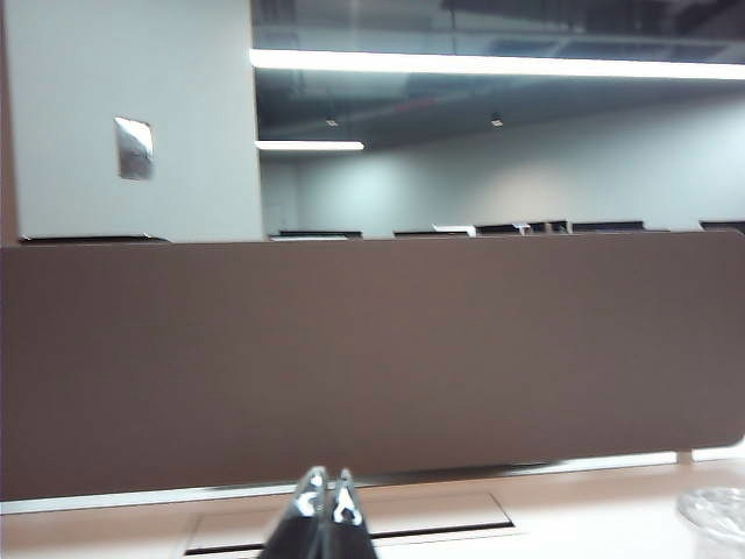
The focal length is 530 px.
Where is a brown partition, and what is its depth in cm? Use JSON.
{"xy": [373, 355], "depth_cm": 71.3}
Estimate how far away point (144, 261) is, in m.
0.668
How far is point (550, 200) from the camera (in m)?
3.999
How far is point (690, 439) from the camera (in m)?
0.778
